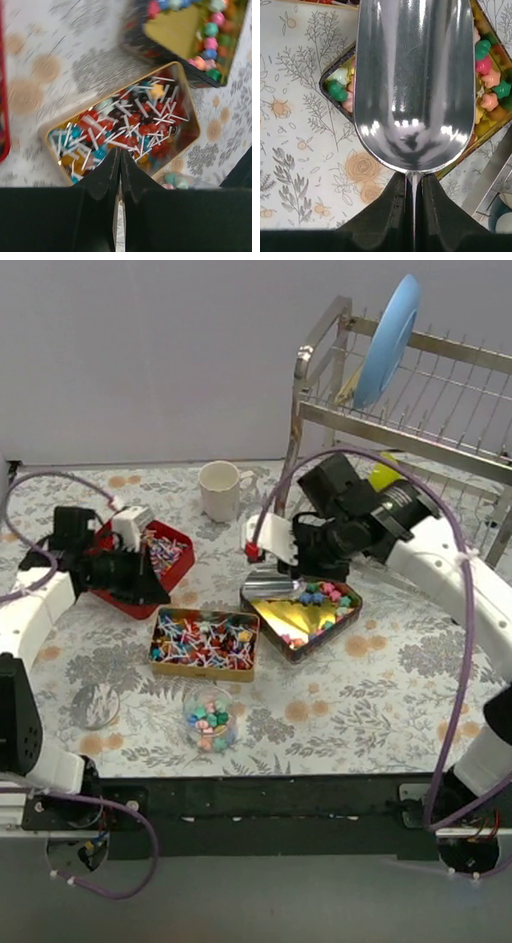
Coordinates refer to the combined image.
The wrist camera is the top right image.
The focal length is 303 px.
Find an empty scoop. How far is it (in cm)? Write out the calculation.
Position in the image: (414, 67)
Endpoints: (360, 138), (467, 142)
Size in pixels = sqrt((467 - 360)**2 + (142 - 138)**2) = 107 px
True size ~ 4.8 cm
Depth = focal length * true size / size in pixels = 303 * 4.8 / 107 = 13.6 cm
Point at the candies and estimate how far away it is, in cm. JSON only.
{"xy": [483, 67], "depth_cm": 33.8}
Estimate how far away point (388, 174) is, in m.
0.39
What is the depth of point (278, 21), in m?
0.29
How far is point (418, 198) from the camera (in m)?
0.12
